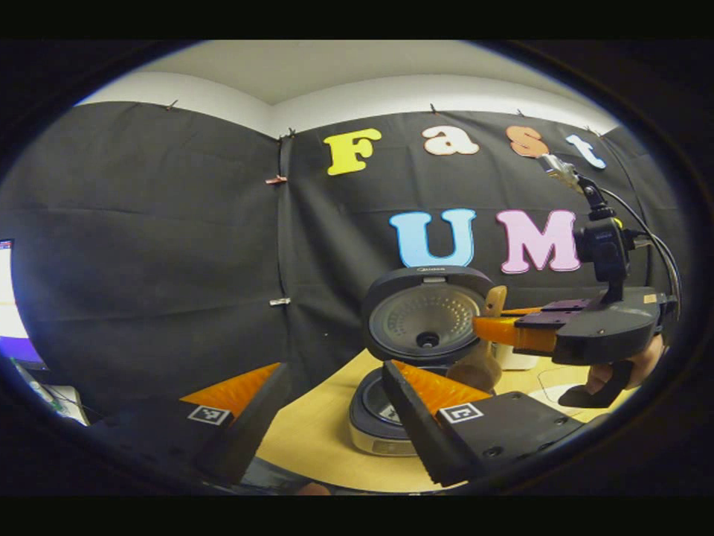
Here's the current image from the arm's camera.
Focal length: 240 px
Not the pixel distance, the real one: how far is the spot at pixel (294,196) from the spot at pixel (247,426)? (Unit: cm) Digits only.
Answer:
115.2
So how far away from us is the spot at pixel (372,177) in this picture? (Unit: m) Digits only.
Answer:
0.952
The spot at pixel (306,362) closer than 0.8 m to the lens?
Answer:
nope
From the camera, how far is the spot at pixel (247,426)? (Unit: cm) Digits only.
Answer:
6.9
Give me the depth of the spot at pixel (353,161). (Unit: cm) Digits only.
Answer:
97.3
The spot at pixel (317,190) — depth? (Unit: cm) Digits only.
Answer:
103.9
